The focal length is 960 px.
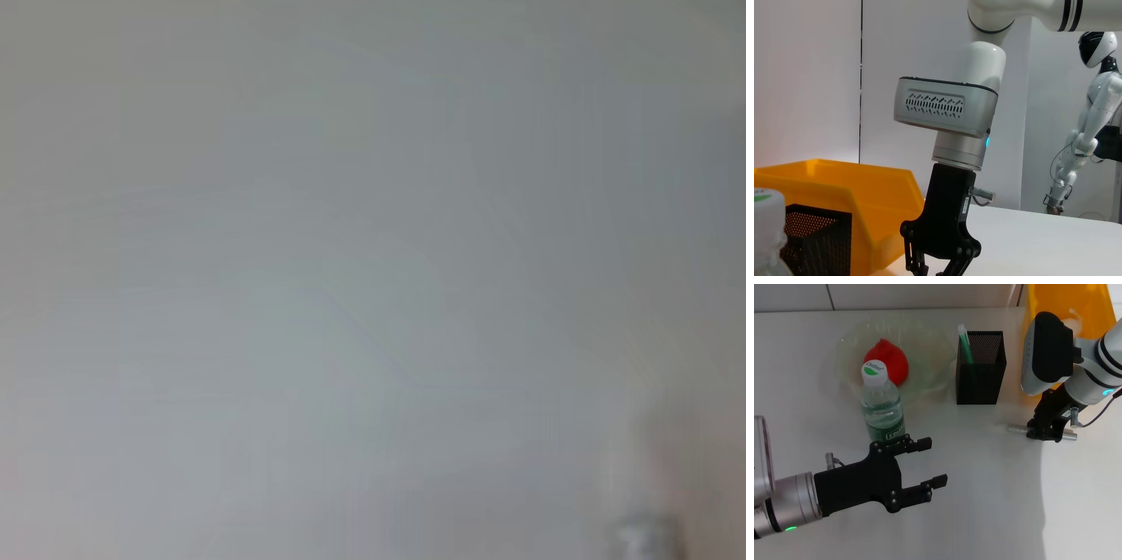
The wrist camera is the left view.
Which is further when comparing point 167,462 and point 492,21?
point 492,21

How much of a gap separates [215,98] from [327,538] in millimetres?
96

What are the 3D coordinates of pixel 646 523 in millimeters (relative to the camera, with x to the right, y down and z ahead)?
(54, 48, 188)

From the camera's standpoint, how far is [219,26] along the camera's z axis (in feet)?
0.703

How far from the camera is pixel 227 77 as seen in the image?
21.2cm

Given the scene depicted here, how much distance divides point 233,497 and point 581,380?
74 mm

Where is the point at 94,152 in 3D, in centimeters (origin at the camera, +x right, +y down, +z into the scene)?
(-5.8, -2.7, 20.6)

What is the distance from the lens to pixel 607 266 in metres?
0.205

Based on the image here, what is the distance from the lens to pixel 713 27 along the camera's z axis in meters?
0.220

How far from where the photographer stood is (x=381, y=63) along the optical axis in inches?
8.43

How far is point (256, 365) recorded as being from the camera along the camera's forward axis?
0.646 ft

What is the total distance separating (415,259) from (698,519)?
79 mm

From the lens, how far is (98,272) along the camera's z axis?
200mm

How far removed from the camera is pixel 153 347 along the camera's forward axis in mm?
197

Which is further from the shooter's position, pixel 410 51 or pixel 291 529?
pixel 410 51

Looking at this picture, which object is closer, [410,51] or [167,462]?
[167,462]

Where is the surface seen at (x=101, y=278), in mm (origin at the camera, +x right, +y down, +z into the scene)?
(-55, 0, 200)

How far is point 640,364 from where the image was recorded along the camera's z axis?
0.200 metres

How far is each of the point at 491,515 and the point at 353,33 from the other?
10.9 cm

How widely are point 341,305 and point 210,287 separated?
0.027 meters

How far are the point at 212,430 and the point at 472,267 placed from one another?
63 mm
